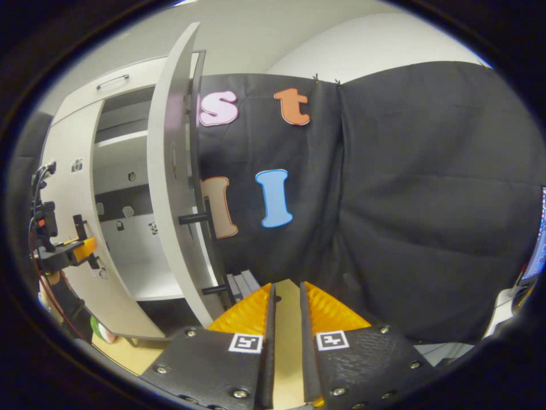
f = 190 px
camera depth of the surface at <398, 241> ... 657 millimetres.
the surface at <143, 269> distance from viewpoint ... 485 millimetres.
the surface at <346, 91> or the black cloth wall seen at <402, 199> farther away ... The surface at <346, 91>.
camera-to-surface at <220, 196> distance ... 781 millimetres.
